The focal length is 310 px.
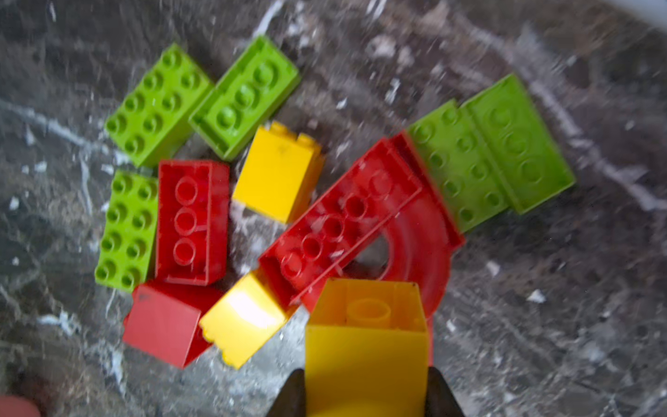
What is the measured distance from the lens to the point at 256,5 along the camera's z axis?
19.9cm

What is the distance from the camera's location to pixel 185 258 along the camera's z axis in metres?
0.188

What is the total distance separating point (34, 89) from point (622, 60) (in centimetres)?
36.5

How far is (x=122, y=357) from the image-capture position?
22.0 centimetres

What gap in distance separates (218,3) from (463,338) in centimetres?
24.3

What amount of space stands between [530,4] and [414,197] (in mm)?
128

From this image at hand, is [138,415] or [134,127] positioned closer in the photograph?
[134,127]

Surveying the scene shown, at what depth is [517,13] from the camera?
17.0 cm

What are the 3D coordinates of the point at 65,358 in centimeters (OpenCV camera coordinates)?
(-17.8, 9.3, 22.8)

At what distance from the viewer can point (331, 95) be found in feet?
0.628

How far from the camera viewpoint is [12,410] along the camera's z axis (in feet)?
0.723

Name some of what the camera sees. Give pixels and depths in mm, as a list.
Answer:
- yellow lego (367, 341): 78 mm
- red arch (405, 235): 154 mm

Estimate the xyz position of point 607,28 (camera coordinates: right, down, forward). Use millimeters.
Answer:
(153, -94, 161)

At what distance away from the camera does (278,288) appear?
0.178 m

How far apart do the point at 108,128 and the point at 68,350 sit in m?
0.144

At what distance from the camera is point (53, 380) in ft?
0.754

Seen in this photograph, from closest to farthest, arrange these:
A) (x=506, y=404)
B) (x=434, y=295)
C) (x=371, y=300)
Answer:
(x=371, y=300), (x=434, y=295), (x=506, y=404)

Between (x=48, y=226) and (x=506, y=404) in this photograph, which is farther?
(x=48, y=226)
